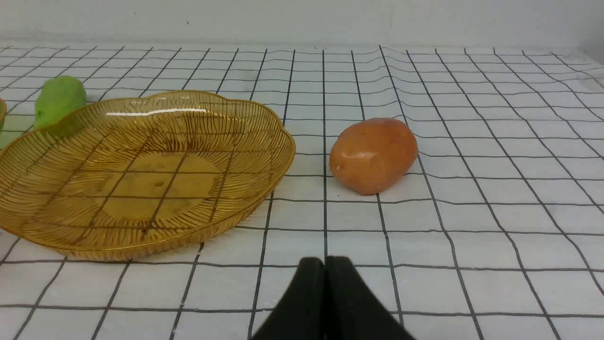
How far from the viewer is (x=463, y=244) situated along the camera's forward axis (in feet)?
1.09

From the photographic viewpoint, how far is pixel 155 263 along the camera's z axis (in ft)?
1.03

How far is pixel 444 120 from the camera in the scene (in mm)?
505

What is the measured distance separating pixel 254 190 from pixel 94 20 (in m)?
0.54

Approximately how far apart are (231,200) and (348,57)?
1.299 feet

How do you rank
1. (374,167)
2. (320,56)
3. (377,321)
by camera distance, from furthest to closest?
(320,56) → (374,167) → (377,321)

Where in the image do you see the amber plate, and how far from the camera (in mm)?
(264,142), 426 mm

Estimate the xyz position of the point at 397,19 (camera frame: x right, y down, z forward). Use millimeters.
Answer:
(141, -258, 701)

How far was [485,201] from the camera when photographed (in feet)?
1.24

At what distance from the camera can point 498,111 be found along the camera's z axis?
52.5 cm

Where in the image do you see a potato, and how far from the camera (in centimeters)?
(373,156), 35.6 centimeters

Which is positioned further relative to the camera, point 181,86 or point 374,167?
point 181,86

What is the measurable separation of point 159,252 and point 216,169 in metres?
0.12

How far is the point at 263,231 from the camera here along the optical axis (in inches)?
13.47

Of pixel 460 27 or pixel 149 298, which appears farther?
pixel 460 27

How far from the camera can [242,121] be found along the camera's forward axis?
1.496 ft

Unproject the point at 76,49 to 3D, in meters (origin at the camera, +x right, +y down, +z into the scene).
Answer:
(-0.385, -0.210, 0.706)

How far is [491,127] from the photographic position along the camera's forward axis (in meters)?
0.49

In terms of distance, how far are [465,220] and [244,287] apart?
189 mm
